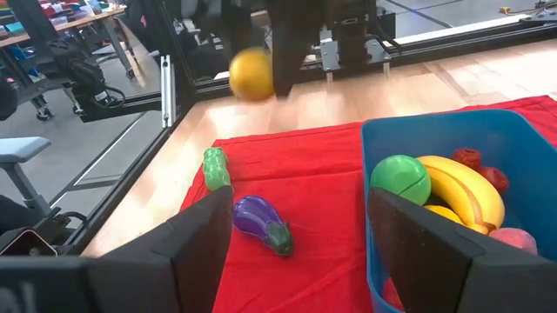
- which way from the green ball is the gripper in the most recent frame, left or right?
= left
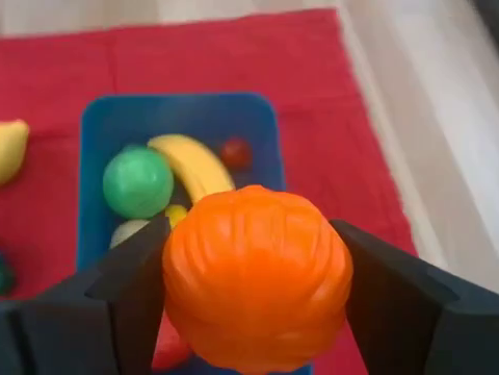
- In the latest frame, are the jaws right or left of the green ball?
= right
